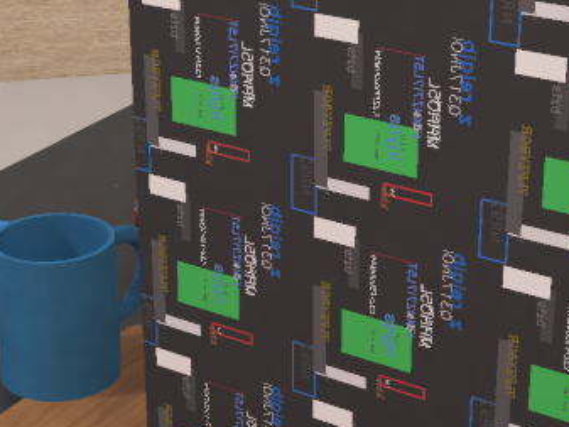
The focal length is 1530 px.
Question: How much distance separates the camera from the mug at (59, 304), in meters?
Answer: Roughly 0.776 meters.

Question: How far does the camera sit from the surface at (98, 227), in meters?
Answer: Roughly 0.815 meters.

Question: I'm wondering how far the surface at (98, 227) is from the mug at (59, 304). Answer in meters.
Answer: Roughly 0.057 meters.

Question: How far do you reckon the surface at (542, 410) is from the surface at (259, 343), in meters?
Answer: Roughly 0.119 meters.

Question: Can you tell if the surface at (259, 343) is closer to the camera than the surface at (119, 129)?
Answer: Yes.

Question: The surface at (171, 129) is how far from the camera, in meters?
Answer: Roughly 0.575 meters.

